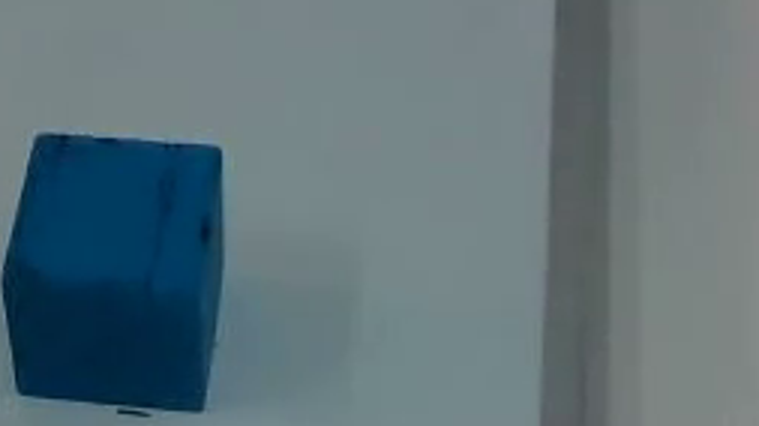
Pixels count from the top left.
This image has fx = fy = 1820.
(1) Would a 1 inch slot accommodate the blue cube @ column 112, row 277 widthwise? Yes or no?
Solution: No
(2) How far away from the viewer does the blue cube @ column 112, row 277 sit? Say it as you would aloud.
Solution: Seventeen inches
